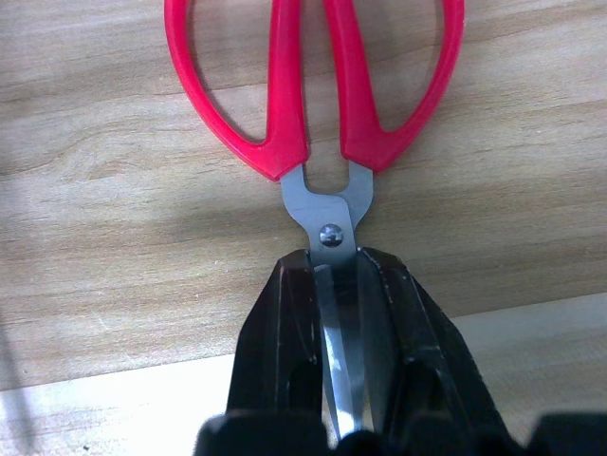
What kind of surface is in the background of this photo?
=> A light wood-grain surface
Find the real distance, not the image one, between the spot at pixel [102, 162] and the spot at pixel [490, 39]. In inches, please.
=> about 5 in
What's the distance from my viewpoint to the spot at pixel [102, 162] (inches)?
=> about 5 in
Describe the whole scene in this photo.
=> A pair of scissors with red loop handles is seen from above, with its handles at the top and its blades pointing toward the bottom. The black jaws of a gripper are on either side of the blades. Behind them is a light wood-grain surface, with a paler, brighter strip along the bottom.
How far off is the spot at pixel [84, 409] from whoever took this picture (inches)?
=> about 4 in
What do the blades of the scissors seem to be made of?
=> They seem to be made of shiny, silvery metal.
